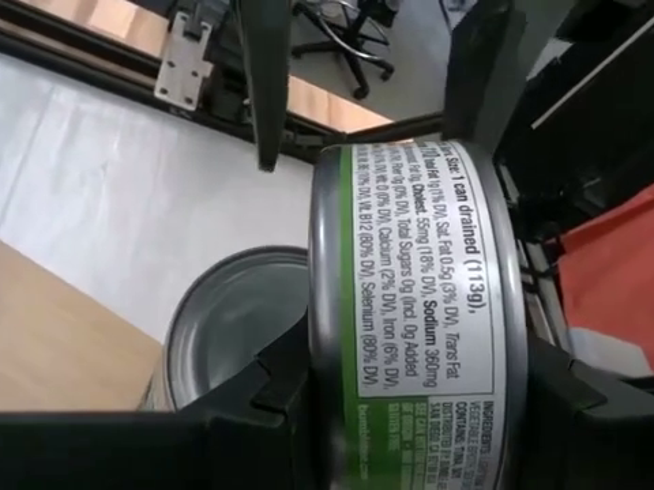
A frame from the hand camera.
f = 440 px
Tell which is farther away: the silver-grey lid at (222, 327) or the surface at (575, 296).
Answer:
surface at (575, 296)
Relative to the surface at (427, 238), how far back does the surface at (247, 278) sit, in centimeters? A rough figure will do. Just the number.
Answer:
6
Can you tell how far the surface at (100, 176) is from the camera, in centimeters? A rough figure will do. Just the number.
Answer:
48
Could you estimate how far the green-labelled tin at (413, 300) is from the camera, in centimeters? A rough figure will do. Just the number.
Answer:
7
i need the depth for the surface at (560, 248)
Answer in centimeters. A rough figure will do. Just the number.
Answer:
222
